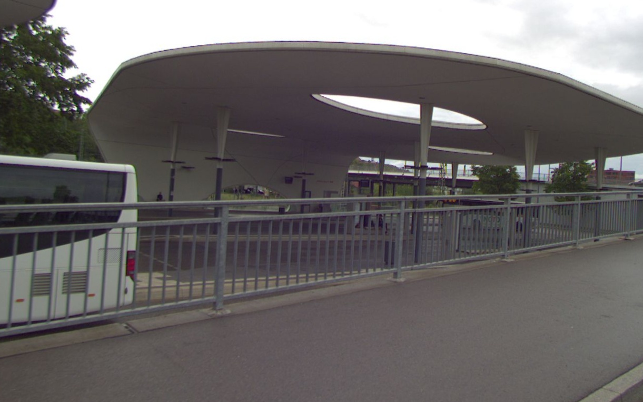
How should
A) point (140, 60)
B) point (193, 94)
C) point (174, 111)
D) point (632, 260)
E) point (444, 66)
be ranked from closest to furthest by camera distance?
1. point (632, 260)
2. point (444, 66)
3. point (140, 60)
4. point (193, 94)
5. point (174, 111)

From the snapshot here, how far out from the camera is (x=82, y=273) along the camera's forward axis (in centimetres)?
965

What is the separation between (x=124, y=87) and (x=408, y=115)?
17.5m

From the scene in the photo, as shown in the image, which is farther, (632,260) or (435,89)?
(435,89)

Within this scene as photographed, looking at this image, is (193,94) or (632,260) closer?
(632,260)

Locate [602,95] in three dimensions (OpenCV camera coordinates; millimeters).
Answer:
(12099, -4379, 22378)

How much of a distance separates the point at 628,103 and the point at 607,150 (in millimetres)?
11874

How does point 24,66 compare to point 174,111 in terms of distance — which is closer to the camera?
point 24,66

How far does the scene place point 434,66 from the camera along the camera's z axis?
18.5 metres

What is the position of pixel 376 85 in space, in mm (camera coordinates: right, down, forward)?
(2123, -4321, 20140)

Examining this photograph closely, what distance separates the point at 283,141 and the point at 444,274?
32.1 meters

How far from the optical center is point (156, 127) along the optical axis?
138ft

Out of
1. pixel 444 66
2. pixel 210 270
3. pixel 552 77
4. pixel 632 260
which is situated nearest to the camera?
pixel 632 260

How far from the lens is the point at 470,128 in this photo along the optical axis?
3520cm

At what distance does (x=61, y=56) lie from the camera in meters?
20.7

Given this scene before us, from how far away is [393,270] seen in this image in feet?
63.5

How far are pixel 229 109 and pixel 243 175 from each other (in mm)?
25078

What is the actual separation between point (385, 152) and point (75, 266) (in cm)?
4197

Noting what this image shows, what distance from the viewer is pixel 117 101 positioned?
32.0 meters

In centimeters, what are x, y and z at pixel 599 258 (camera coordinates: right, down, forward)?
(435, 86, 824)

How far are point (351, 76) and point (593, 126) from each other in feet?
50.6

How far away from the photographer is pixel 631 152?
38.1 metres

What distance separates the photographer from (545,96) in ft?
71.4
